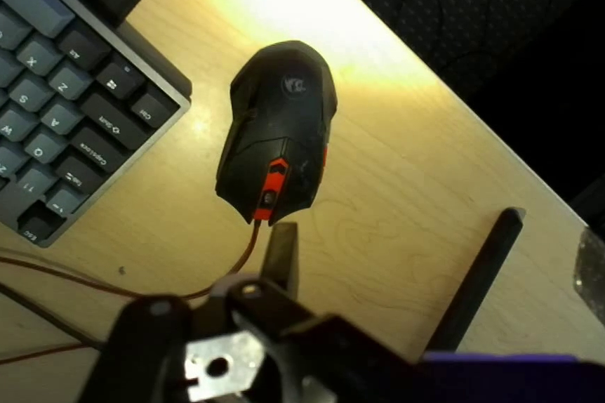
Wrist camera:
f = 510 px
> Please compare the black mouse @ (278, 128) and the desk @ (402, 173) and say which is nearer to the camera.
The black mouse
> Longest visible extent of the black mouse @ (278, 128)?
11.8 cm
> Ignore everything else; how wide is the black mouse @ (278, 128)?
6.2 cm
